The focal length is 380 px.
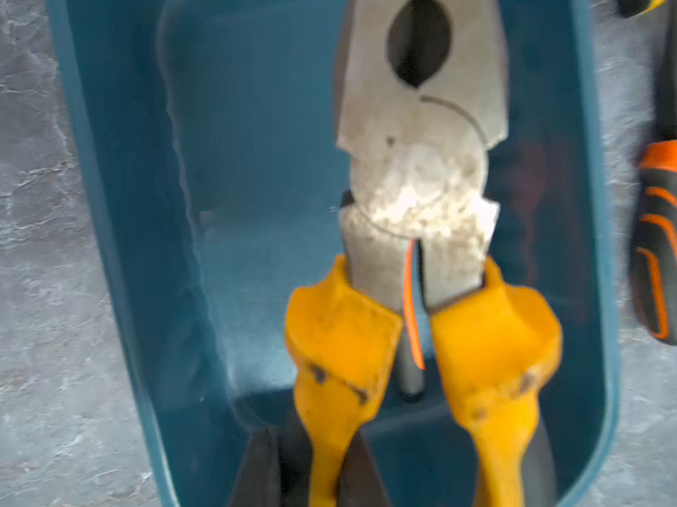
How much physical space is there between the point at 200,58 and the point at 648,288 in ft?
0.808

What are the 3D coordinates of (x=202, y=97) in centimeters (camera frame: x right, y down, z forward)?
(-6.3, -6.8, 16.7)

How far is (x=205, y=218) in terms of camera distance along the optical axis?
0.175 m

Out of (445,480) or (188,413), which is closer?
(188,413)

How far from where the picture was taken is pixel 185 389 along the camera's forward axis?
14.7 centimetres

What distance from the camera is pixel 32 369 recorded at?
17.3 cm

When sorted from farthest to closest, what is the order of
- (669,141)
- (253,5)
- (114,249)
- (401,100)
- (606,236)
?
(669,141)
(253,5)
(606,236)
(114,249)
(401,100)

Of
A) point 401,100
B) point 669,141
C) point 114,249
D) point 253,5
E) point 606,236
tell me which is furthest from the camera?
point 669,141

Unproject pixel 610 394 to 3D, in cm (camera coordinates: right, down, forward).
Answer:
(9.6, 4.7, 15.2)

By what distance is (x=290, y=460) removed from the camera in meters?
0.074

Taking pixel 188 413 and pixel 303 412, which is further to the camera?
pixel 188 413

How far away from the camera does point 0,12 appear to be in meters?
0.149

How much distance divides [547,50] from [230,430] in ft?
0.642

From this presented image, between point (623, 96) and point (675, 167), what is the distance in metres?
0.040

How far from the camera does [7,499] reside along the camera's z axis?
180 mm

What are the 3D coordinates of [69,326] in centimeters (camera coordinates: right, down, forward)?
(-13.1, 3.3, 17.4)

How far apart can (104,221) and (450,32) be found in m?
0.103

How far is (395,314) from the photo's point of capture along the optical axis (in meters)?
0.072

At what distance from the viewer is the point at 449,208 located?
0.235 feet

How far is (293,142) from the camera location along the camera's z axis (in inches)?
7.02

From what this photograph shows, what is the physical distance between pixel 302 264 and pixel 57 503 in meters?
0.169

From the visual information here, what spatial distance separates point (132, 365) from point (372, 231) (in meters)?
0.092
